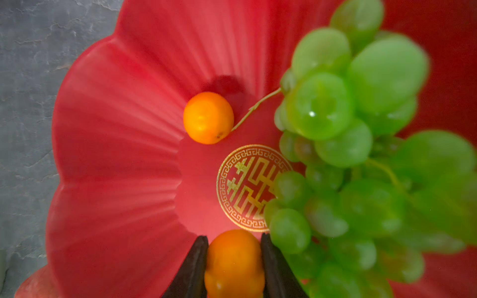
Estimate the stray orange at pixel (207, 112)'s real width, not how big it looks in the image.
A. 2.0 cm
B. 3.2 cm
Answer: B.
How much is the distance from the stray orange at pixel (207, 112) to the red flower-shaped plastic bowl at pixel (143, 186)?
A. 7.2 cm
B. 3.9 cm
Answer: A.
For the stray orange at pixel (207, 112) and the red flower-shaped plastic bowl at pixel (143, 186), which is farther from the camera?
A. the red flower-shaped plastic bowl
B. the stray orange
Answer: A.
